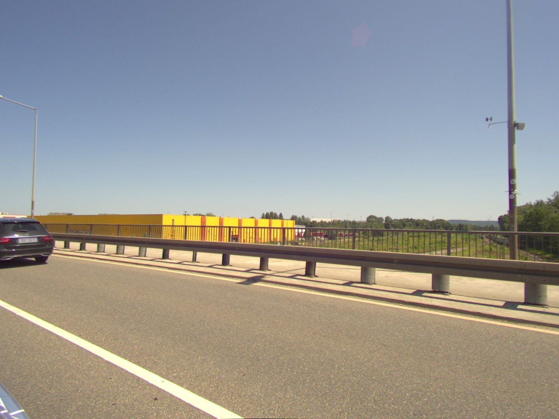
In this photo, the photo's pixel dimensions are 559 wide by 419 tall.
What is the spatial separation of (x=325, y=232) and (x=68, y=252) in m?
9.94

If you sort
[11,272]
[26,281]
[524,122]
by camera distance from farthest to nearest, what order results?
1. [11,272]
2. [524,122]
3. [26,281]

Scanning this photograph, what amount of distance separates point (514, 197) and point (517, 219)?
18.8 inches

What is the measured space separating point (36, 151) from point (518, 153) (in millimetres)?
26140

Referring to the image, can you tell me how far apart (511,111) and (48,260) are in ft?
42.9

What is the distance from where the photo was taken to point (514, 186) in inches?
315

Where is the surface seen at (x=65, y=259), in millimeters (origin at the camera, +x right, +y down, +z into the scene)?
(-7297, 1662, 11613)

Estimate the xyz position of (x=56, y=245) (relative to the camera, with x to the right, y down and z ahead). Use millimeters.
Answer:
(-6622, 1051, 10053)

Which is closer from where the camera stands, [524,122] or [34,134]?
[524,122]

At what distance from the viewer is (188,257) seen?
11263 millimetres

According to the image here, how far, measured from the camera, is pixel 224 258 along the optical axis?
35.9 feet

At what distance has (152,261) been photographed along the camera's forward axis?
10214mm

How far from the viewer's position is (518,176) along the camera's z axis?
26.2ft

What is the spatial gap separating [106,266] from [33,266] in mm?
2093

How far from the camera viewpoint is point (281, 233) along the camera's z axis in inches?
453

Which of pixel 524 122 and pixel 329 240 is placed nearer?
pixel 524 122

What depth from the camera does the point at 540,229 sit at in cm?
752

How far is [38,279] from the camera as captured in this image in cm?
782

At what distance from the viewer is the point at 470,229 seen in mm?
8287

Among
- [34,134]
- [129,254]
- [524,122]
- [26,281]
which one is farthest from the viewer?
[34,134]

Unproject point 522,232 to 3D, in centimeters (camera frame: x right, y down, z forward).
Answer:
(516, 48, 765)

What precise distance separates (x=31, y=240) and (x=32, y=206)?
52.1 ft

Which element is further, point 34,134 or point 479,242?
point 34,134
